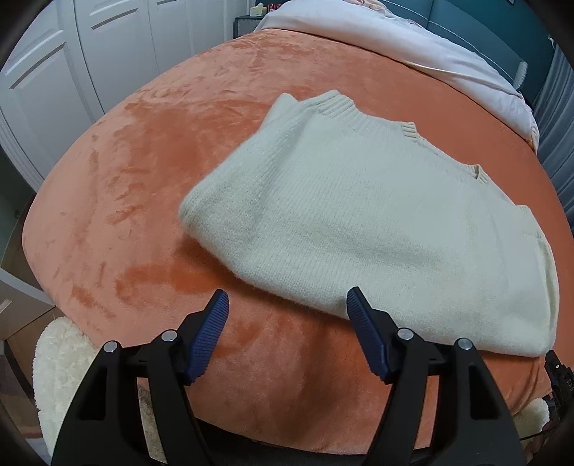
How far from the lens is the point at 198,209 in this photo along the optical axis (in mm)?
130

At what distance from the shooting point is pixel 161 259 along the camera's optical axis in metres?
0.15

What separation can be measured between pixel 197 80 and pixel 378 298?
1.401ft

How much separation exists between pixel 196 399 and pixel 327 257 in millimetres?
137

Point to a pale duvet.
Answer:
(413,39)

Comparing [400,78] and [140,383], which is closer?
[140,383]

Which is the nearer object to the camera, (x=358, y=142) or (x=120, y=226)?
(x=120, y=226)

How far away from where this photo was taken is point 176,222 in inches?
6.77

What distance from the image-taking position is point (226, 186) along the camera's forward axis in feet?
0.45

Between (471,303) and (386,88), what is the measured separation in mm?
473

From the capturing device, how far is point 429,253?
0.14m

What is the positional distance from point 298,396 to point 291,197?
0.14 m

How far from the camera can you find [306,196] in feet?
0.51

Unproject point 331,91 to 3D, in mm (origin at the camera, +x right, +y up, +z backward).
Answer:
(58, 185, -239)

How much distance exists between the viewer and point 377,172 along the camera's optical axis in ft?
0.61

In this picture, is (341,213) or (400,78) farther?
(400,78)

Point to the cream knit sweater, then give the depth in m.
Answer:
(359, 222), 0.149 m

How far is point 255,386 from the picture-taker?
125 millimetres

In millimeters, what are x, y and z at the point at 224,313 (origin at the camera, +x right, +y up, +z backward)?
(-33, -42, -110)
